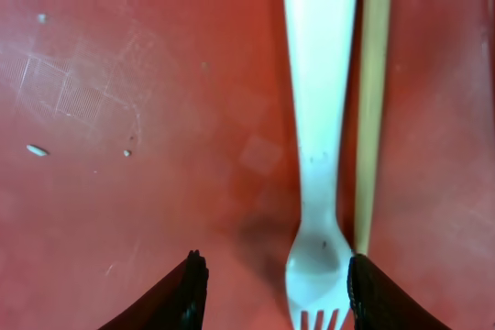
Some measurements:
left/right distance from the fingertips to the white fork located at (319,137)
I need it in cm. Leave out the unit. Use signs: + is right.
1.4
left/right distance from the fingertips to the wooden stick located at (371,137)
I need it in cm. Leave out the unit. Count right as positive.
3.3
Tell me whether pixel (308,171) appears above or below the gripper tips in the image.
above
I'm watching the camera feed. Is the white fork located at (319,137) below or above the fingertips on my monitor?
above
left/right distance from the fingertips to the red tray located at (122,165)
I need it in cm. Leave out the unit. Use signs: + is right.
-5.5
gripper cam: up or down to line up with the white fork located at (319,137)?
up
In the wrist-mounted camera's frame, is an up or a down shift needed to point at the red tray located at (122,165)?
up
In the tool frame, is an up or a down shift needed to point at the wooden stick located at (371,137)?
up
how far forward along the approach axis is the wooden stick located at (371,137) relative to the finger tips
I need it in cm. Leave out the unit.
2.6
